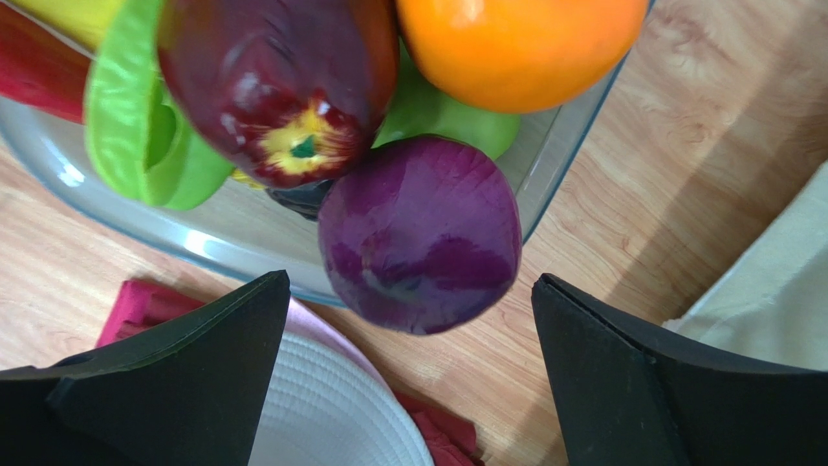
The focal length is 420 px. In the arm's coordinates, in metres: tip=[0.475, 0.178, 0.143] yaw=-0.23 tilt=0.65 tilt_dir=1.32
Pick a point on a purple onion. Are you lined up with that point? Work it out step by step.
Purple onion: at (420, 248)
Where the gripper would land if it went straight down: (406, 279)
Error right in the image ≈ 0.004 m
Error up in the image ≈ 0.014 m
Image right, in the arm's axes = (cos(yaw), sin(yaw)) = (cos(-0.23), sin(-0.23)) = (0.974, -0.228)
Image up, in the arm's axes = (-sin(yaw), cos(yaw)) = (0.228, 0.974)
Move = error right * image right + error up * image up = 0.004 * (0.974, -0.228) + 0.014 * (0.228, 0.974) = (0.007, 0.013) m
Goal = tip + move = (0.475, 0.178) + (0.007, 0.013) = (0.482, 0.191) m
Length of the move = sqrt(0.007^2 + 0.013^2) = 0.015 m
Lined up (within 0.02 m)? 0.015 < 0.02, so yes
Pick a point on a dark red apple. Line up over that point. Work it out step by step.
Dark red apple: at (272, 87)
Where the gripper would land if it went straight down: (406, 279)
Error right in the image ≈ -0.034 m
Error up in the image ≈ 0.063 m
Image right, in the arm's axes = (cos(yaw), sin(yaw)) = (cos(-0.23), sin(-0.23)) = (0.974, -0.228)
Image up, in the arm's axes = (-sin(yaw), cos(yaw)) = (0.228, 0.974)
Move = error right * image right + error up * image up = -0.034 * (0.974, -0.228) + 0.063 * (0.228, 0.974) = (-0.019, 0.069) m
Goal = tip + move = (0.475, 0.178) + (-0.019, 0.069) = (0.456, 0.247) m
Length of the move = sqrt((-0.019)^2 + 0.069^2) = 0.072 m
Lined up already (within 0.02 m)? 0.072 >= 0.02, so no
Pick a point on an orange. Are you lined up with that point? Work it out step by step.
Orange: at (515, 39)
Where the gripper would land if it went straight down: (406, 279)
Error right in the image ≈ 0.032 m
Error up in the image ≈ 0.077 m
Image right, in the arm's axes = (cos(yaw), sin(yaw)) = (cos(-0.23), sin(-0.23)) = (0.974, -0.228)
Image up, in the arm's axes = (-sin(yaw), cos(yaw)) = (0.228, 0.974)
Move = error right * image right + error up * image up = 0.032 * (0.974, -0.228) + 0.077 * (0.228, 0.974) = (0.049, 0.068) m
Goal = tip + move = (0.475, 0.178) + (0.049, 0.068) = (0.524, 0.246) m
Length of the move = sqrt(0.049^2 + 0.068^2) = 0.084 m
Lined up (within 0.02 m)? 0.084 >= 0.02, so no
